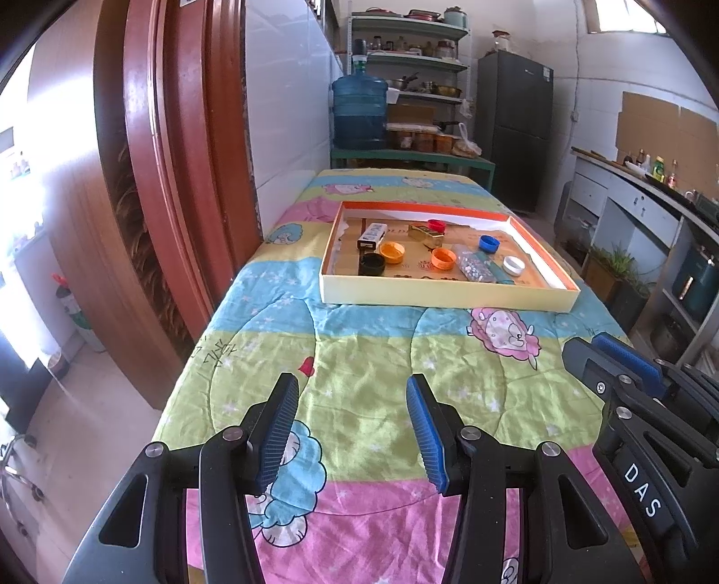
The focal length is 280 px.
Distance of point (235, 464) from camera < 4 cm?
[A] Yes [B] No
[B]
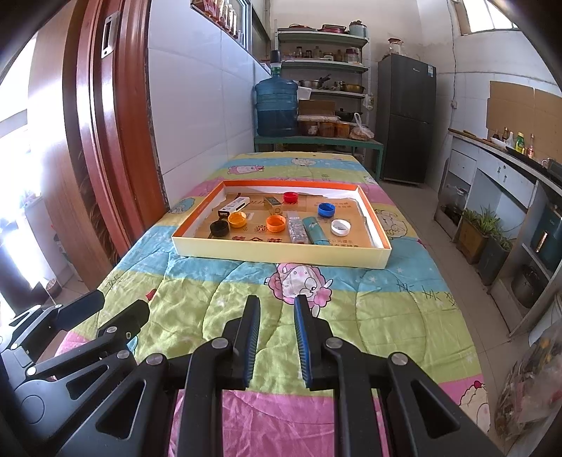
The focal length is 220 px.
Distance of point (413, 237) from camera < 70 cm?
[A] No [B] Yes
[B]
